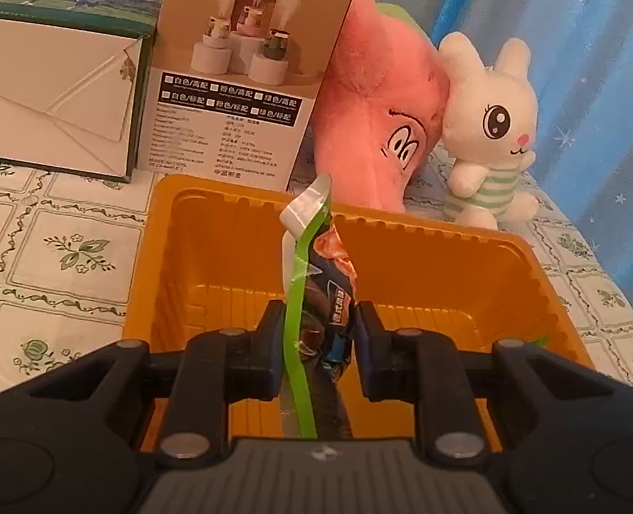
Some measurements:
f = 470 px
Prompt: Is the surface at x=452, y=322 farther from the camera than the surface at x=91, y=49?
Response: Yes

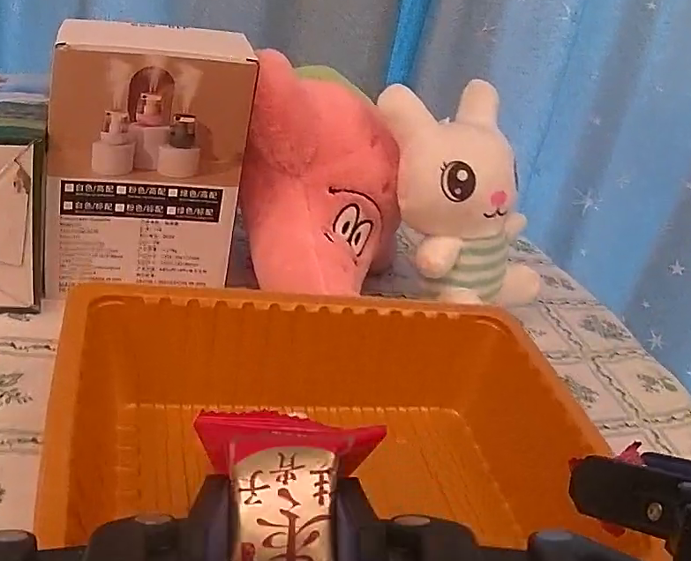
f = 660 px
Prompt: Is the surface at x=224, y=66 farther from the camera than the surface at x=511, y=22?
Response: No

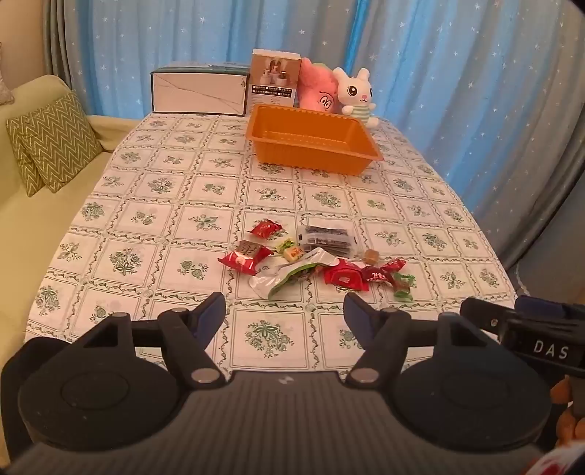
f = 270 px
Prompt: Is the surface at x=120, y=201 farther from the camera than the surface at x=143, y=340?
Response: Yes

